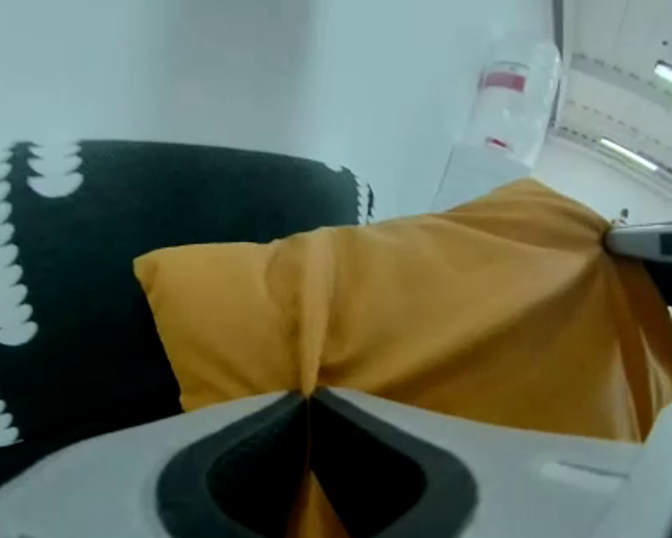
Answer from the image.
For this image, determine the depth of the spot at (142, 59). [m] 0.187 metres
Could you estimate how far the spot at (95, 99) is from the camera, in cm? 17.3 centimetres
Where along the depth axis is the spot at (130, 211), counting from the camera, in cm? 20.5 centimetres
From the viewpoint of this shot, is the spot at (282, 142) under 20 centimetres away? no
